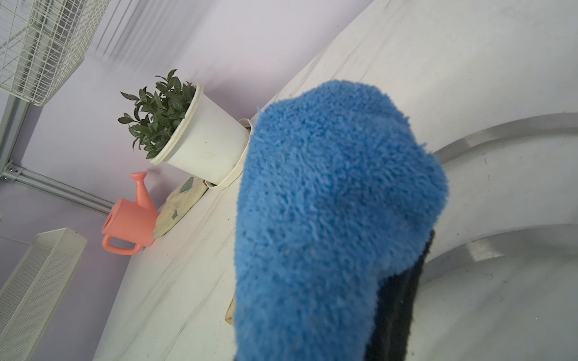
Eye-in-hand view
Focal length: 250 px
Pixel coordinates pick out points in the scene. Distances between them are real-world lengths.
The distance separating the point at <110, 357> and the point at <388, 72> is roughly 0.761 m.
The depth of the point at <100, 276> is 0.768 m.
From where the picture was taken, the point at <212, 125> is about 0.449 m away.
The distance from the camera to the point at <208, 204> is 0.549 m.
